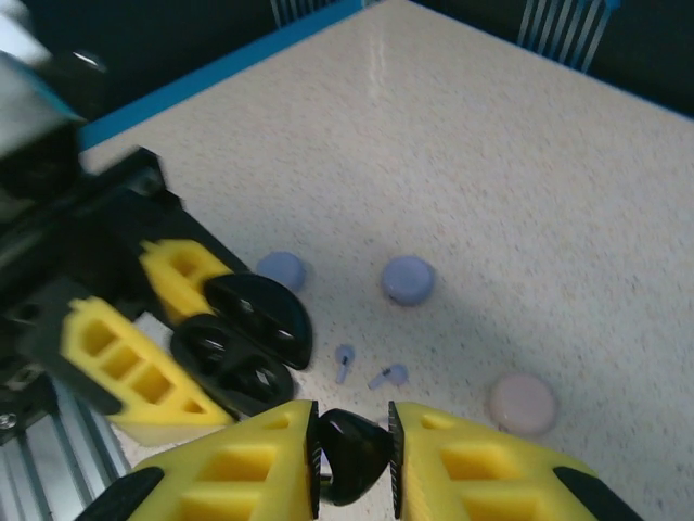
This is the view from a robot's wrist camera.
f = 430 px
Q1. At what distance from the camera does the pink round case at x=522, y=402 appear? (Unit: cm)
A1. 32.7 centimeters

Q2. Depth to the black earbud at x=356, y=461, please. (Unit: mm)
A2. 87 millimeters

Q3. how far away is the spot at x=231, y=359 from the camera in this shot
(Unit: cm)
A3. 14.1 centimeters

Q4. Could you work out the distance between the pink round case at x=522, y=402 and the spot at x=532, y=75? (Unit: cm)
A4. 47.5 centimeters

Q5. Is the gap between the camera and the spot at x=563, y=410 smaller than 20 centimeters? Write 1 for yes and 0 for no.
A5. 0

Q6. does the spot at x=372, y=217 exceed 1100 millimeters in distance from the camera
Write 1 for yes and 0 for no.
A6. 0

